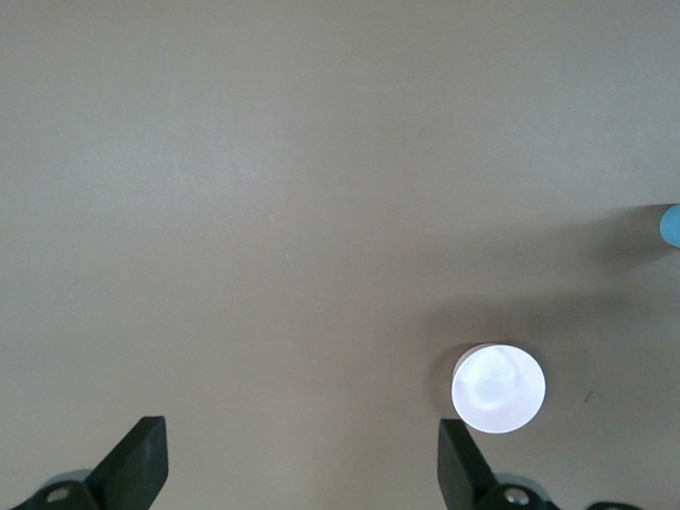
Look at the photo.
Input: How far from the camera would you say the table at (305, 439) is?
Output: roughly 0.641 metres
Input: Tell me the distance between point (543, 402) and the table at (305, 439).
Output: roughly 0.335 metres
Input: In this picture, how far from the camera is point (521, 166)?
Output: roughly 0.594 metres
